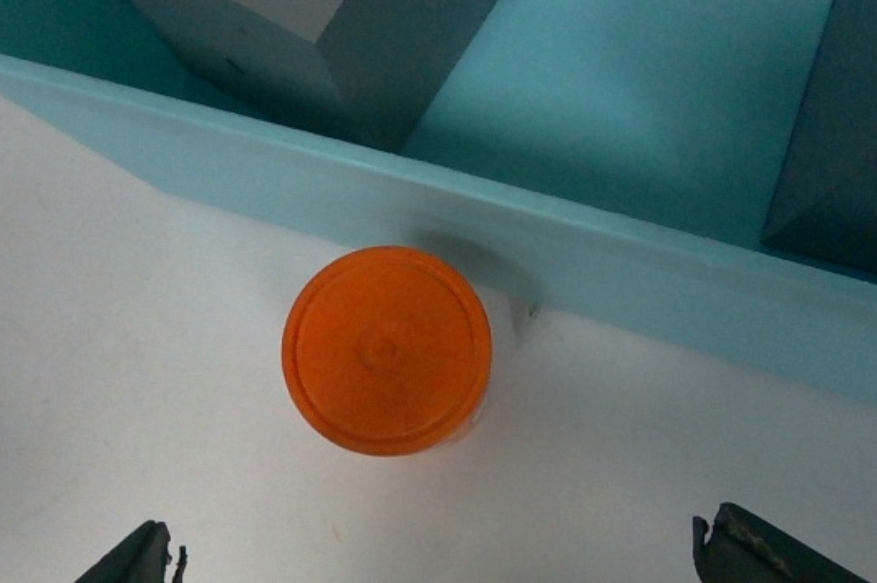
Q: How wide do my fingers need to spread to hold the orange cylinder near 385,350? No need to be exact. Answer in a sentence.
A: The orange cylinder near 385,350 is roughly 5 centimeters across.
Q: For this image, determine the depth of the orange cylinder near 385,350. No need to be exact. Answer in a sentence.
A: The orange cylinder near 385,350 lies at roughly 14 centimeters from the camera.
